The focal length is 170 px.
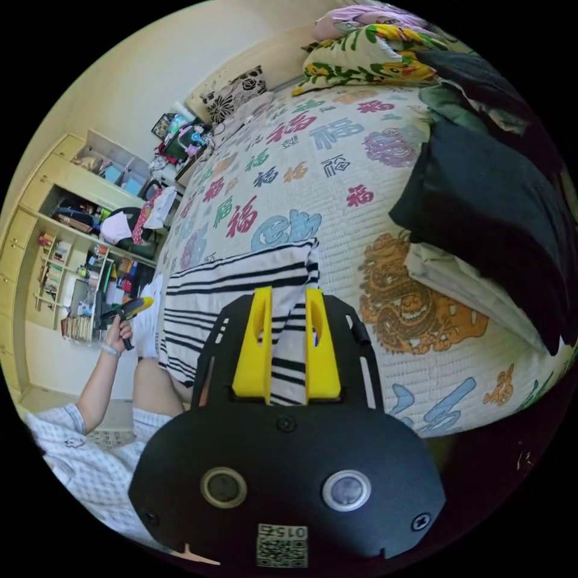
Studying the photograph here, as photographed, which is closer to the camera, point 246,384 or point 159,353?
point 246,384

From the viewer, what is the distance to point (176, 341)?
49.8 centimetres

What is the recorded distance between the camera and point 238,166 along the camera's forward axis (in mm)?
587

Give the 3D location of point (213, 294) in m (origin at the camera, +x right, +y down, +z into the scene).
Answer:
(-0.199, 0.000, 0.427)

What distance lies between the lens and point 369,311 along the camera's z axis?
0.219m

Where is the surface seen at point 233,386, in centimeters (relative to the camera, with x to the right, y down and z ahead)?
(-2.2, 3.7, 6.0)

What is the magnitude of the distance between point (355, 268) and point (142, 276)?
2.940m

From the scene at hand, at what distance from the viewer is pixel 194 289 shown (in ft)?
1.621

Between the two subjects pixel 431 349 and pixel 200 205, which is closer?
pixel 431 349

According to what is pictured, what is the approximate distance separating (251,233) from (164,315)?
55.0cm

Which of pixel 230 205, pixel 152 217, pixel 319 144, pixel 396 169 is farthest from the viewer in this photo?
pixel 152 217

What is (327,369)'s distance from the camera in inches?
2.61

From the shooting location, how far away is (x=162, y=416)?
0.368 metres

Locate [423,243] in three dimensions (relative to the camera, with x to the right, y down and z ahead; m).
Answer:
(0.161, -0.060, 0.156)

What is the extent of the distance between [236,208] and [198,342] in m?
0.415

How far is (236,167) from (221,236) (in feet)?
1.284

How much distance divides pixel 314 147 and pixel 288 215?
25.6 centimetres

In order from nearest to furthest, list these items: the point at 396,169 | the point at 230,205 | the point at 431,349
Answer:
1. the point at 431,349
2. the point at 396,169
3. the point at 230,205

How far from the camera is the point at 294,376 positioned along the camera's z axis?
25.5cm

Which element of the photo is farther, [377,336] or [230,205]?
[230,205]

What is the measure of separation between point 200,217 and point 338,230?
25.12 inches

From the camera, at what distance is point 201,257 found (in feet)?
1.696

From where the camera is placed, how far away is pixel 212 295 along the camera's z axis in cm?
42.8
